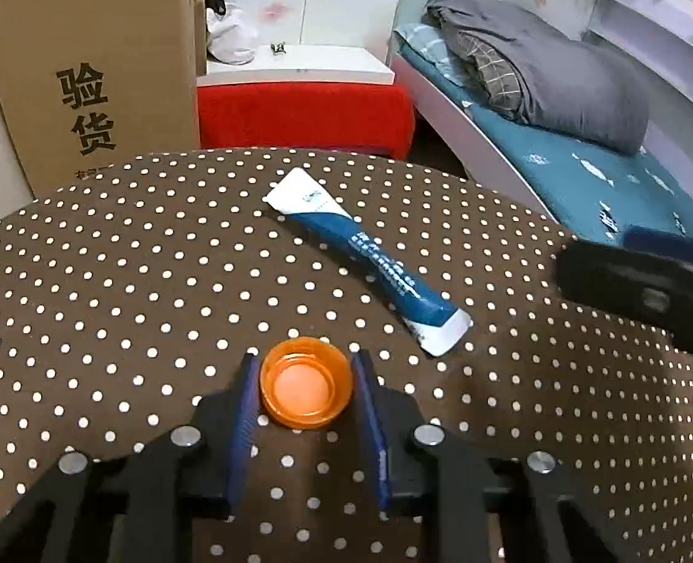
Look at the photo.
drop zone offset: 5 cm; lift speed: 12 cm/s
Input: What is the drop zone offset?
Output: The drop zone offset is 5 cm.
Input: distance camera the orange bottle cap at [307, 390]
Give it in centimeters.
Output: about 11.8 cm
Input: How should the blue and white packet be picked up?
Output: Grip it gently across its narrow middle so it isn't squashed or burst.
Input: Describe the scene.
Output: A gripper reaches over a table with a spotted brown cover, where an orange cap and a blue and white packet lie. Behind the table are a cardboard box, a red-covered piece of furniture with a white top, and a bed with grey bedding on a teal sheet.
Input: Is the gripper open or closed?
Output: The gripper is partly open, with its jaws on either side of a small round object.
